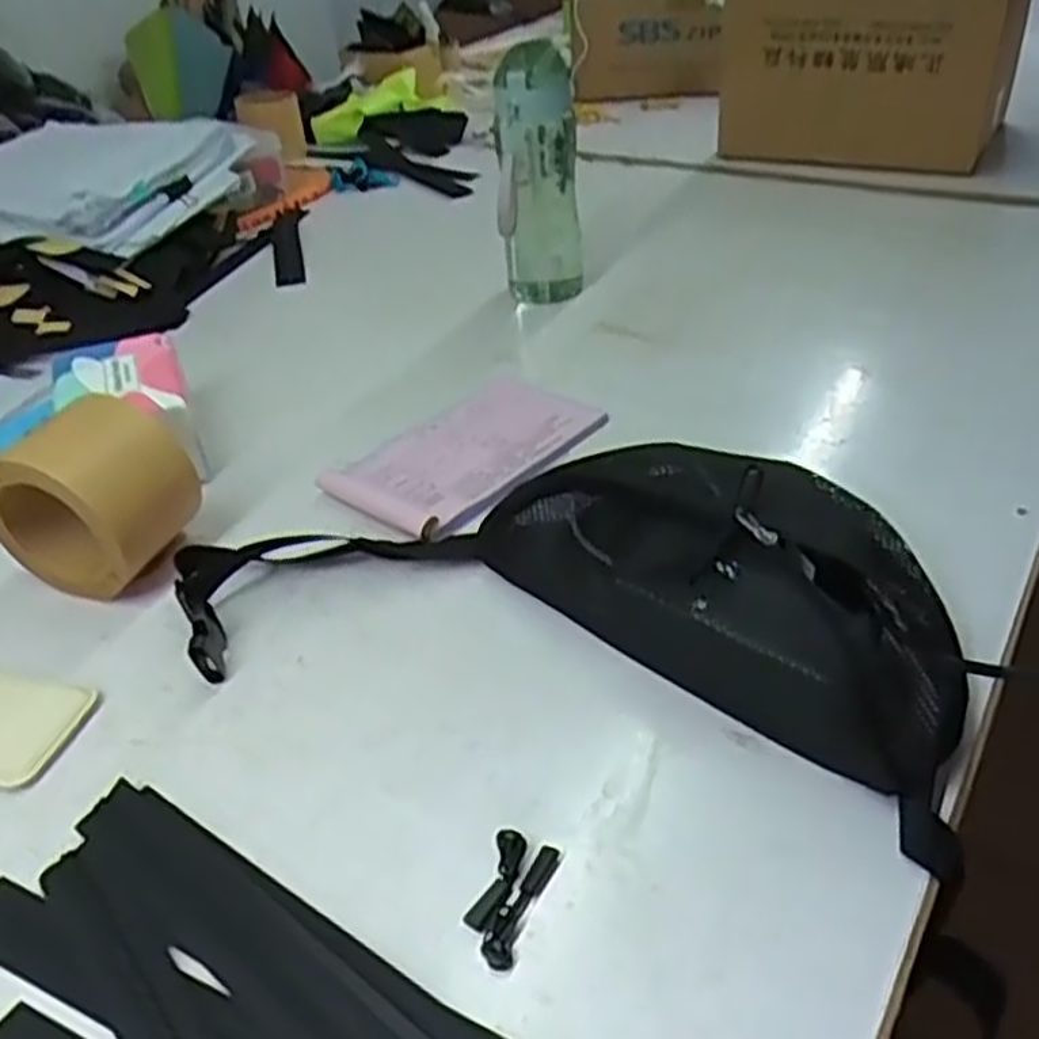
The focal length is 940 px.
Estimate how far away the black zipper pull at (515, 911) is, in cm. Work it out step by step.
Edge pixels: (547, 845), (490, 967)
True size ≈ 5.9 cm
Apparent size = sqrt((547 - 490)^2 + (967 - 845)^2) = 135 px
Depth = focal length * true size / apparent size = 940 * 5.9 / 135 = 41.1 cm
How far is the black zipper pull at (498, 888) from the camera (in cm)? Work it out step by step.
Edge pixels: (517, 831), (477, 932)
True size ≈ 4.8 cm
Apparent size = sqrt((517 - 477)^2 + (932 - 831)^2) = 109 px
Depth = focal length * true size / apparent size = 940 * 4.8 / 109 = 41.4 cm
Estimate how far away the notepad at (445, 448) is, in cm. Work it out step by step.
Edge pixels: (318, 485), (606, 415)
True size ≈ 21.6 cm
Apparent size = sqrt((606 - 318)^2 + (485 - 415)^2) = 296 px
Depth = focal length * true size / apparent size = 940 * 21.6 / 296 = 68.6 cm
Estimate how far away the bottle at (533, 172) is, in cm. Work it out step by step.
Edge pixels: (531, 39), (545, 304)
True size ≈ 23.8 cm
Apparent size = sqrt((545 - 531)^2 + (304 - 39)^2) = 265 px
Depth = focal length * true size / apparent size = 940 * 23.8 / 265 = 84.4 cm
